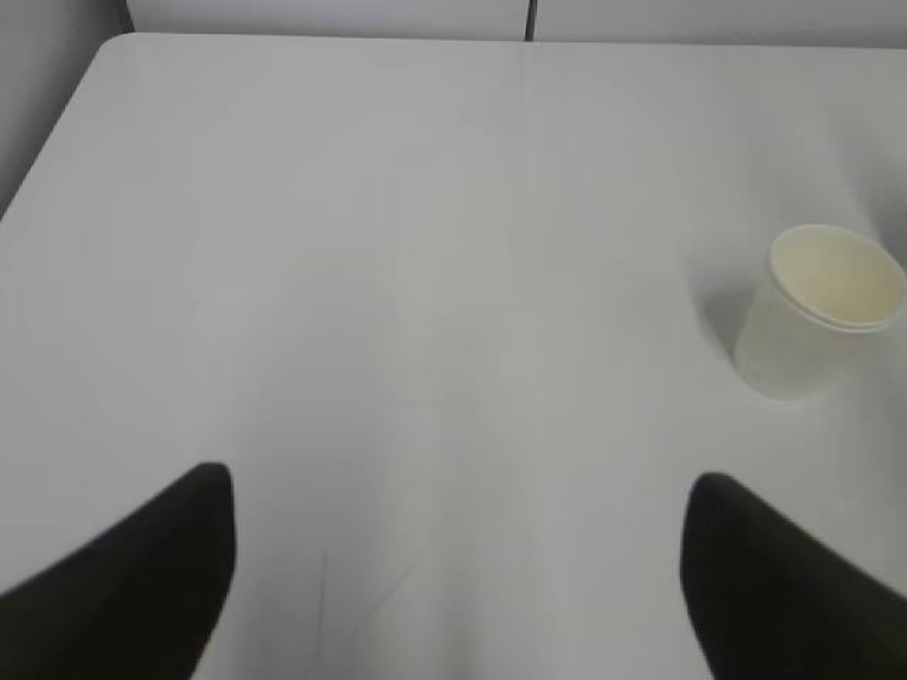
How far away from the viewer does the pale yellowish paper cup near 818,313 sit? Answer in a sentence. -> It's 35.0 cm away.
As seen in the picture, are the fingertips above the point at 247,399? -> No.
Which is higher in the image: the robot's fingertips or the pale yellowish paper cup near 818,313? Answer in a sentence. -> The pale yellowish paper cup near 818,313 is higher in the image.
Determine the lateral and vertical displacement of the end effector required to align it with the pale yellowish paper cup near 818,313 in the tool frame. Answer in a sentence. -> Go 17.8 cm to the right and 5.1 cm down.
